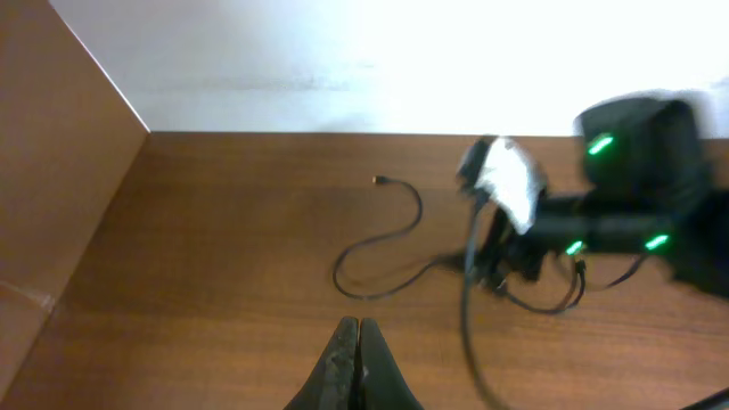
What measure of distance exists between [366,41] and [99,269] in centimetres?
62.5

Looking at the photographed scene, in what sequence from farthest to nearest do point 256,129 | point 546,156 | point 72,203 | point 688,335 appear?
point 256,129, point 546,156, point 72,203, point 688,335

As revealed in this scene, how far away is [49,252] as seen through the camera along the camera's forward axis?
0.61m

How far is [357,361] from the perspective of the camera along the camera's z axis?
71mm

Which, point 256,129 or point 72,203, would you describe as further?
point 256,129

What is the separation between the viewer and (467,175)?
0.34 meters

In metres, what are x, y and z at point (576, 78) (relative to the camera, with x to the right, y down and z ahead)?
(0.392, -0.237, 0.680)

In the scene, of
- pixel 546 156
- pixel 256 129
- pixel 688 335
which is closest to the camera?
pixel 688 335

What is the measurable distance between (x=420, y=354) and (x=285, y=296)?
23.6 centimetres

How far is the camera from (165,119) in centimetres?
82.3

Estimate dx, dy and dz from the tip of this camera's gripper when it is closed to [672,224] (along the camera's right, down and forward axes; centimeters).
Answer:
(22.5, -2.0, 17.1)

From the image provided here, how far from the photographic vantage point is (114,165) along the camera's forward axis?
2.478 ft

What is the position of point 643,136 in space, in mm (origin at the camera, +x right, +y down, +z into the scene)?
(193, -48, 254)

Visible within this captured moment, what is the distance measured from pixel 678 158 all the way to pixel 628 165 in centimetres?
2.9

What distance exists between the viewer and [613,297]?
590mm

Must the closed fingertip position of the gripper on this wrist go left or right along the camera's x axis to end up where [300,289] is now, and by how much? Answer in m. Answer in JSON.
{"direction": "left", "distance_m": 0.109}

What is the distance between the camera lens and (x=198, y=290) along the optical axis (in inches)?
24.66

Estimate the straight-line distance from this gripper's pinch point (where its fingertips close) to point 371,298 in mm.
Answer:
525

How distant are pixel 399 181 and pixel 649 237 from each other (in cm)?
49.4

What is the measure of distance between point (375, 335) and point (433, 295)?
0.55 meters

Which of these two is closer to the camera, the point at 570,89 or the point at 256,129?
the point at 570,89

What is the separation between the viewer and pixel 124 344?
0.58 meters

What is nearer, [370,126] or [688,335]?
[688,335]

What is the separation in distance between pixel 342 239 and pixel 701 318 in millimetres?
582

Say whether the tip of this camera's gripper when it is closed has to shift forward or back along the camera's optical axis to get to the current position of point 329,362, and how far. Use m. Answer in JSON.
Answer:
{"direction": "back", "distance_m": 0.026}

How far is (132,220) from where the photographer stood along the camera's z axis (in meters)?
0.71

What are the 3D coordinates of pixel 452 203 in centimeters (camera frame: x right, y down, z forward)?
(16.7, -0.5, 70.8)
